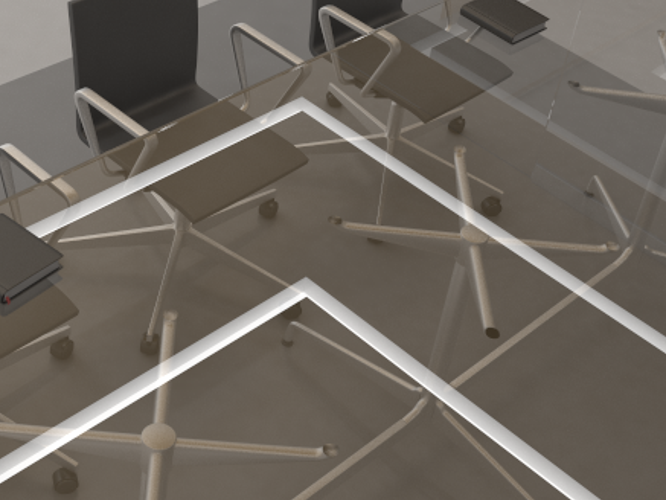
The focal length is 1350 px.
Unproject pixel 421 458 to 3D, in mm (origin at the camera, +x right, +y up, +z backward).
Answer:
(155, -365, -2439)

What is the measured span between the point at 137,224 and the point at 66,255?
6.9 inches

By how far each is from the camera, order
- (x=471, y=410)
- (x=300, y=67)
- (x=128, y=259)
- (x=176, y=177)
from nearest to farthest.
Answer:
(x=471, y=410) < (x=128, y=259) < (x=176, y=177) < (x=300, y=67)

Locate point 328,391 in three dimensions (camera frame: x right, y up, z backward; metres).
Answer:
(-0.01, -0.26, -2.53)

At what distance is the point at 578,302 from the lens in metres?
2.82

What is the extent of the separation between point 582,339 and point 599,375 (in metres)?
0.10

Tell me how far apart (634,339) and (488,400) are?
1.25 ft

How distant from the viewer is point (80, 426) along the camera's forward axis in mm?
2374

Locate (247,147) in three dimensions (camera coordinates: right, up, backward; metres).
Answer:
(-0.19, 0.23, -3.06)

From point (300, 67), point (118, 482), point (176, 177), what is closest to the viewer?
point (118, 482)

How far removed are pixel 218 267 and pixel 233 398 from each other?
35 centimetres

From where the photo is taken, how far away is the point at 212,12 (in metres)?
4.85

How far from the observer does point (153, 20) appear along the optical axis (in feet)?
11.5

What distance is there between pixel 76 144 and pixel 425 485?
2129 mm

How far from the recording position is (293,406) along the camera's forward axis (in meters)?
2.49

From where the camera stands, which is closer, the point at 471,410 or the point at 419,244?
the point at 471,410

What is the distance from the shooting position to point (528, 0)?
376 cm

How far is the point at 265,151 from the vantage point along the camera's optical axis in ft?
10.0

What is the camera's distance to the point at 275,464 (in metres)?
2.38

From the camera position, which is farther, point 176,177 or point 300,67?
point 300,67

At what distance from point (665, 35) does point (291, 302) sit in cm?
159

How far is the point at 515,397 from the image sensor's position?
2586 millimetres

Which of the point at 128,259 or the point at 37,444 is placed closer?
the point at 37,444
